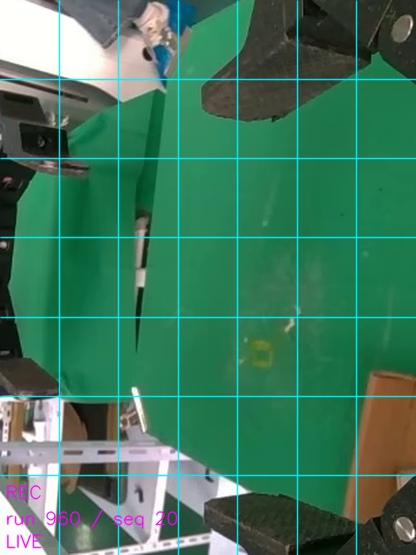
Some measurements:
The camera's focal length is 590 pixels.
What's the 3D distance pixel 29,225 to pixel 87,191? 0.192 m
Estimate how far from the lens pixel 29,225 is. 1.486 m
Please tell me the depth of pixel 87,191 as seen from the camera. 1.416 m
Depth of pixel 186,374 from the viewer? 0.812 m
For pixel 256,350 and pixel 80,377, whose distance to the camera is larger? pixel 80,377
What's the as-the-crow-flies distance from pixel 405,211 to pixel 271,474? 0.317 m
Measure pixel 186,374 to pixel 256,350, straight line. 0.150 m
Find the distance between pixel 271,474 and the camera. 0.655 m
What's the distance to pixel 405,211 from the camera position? 0.561 m
